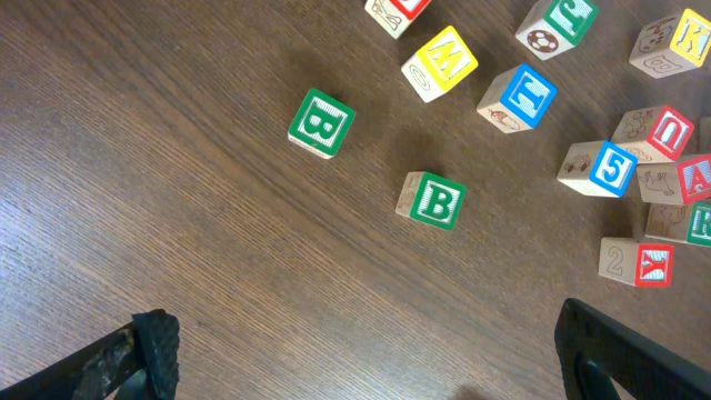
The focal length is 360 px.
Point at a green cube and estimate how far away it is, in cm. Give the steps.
Position in the image: (322, 122)
Opposite edges: (308, 149), (334, 99)
Size in pixels = sqrt((334 - 308)^2 + (149 - 99)^2) = 56 px
Actual size: about 3.2 cm
Depth = focal length * actual size / size in pixels = 360 * 3.2 / 56 = 20.6 cm
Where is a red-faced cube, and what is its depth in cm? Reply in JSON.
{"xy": [656, 131], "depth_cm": 24.4}
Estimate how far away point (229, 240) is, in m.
0.23
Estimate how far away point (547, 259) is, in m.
0.27
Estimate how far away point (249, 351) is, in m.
0.24
